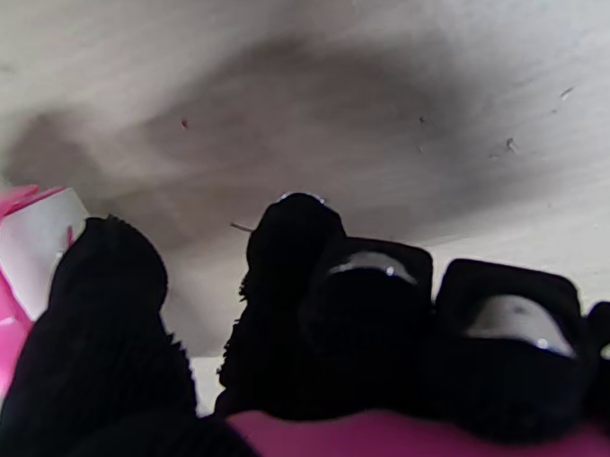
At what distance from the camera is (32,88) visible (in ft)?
0.495

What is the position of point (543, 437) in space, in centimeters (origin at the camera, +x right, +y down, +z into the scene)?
(3.0, 2.6, 5.9)

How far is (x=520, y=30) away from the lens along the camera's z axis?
0.116 meters

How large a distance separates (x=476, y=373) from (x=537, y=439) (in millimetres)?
11

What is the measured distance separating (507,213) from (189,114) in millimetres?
101

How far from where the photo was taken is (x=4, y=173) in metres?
0.174

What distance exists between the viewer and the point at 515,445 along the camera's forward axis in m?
0.060

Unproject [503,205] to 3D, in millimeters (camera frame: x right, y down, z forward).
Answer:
(61, -7, 146)

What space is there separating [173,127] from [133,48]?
0.080ft

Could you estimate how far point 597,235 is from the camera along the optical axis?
0.482 feet

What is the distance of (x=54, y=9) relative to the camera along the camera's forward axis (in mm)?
135

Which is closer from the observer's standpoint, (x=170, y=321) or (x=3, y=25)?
(x=3, y=25)

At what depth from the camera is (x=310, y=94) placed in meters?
0.136

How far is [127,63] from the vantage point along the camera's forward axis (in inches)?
5.52

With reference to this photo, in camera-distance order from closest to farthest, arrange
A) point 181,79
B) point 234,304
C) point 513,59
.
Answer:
point 513,59
point 181,79
point 234,304

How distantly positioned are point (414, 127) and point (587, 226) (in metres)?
0.063

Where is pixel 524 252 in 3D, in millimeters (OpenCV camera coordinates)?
(72, 8, 156)

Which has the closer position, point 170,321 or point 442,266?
point 442,266

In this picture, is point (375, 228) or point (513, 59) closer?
point (513, 59)

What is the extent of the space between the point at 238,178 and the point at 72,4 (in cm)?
6.4

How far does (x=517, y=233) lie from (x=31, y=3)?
15.4cm

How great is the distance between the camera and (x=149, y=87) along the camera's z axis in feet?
0.472

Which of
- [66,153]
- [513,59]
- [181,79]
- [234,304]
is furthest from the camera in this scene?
[234,304]
